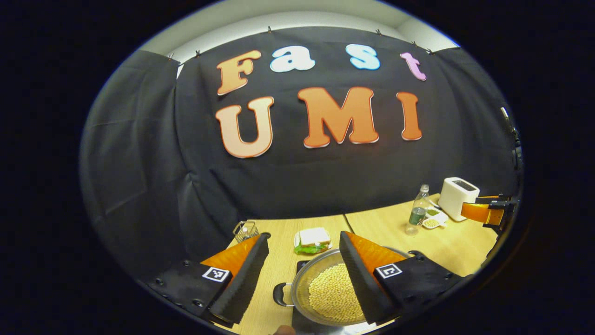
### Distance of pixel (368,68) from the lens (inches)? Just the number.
18.8

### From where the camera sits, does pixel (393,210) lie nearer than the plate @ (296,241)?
no

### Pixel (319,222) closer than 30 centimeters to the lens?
no

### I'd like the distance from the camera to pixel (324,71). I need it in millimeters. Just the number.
506

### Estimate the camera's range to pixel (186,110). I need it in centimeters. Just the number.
60.4

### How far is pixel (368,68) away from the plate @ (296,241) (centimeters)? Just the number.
94.6

